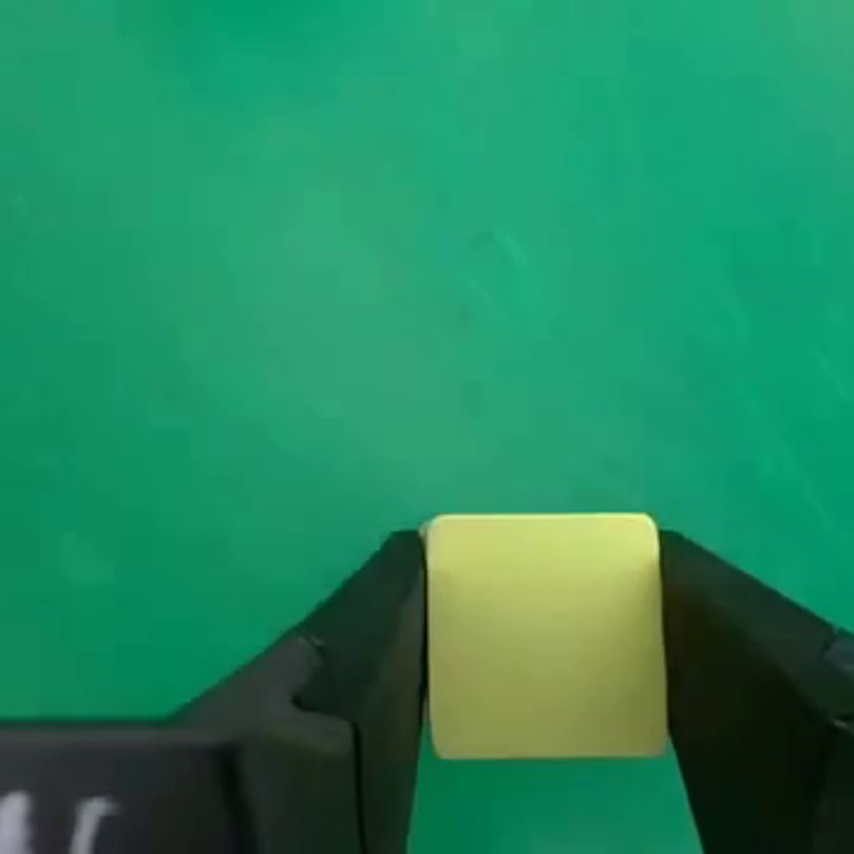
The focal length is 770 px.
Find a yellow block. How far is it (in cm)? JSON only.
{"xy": [546, 655], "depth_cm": 9.3}
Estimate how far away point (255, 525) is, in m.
0.154
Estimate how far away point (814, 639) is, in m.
0.070
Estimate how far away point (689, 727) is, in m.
0.085
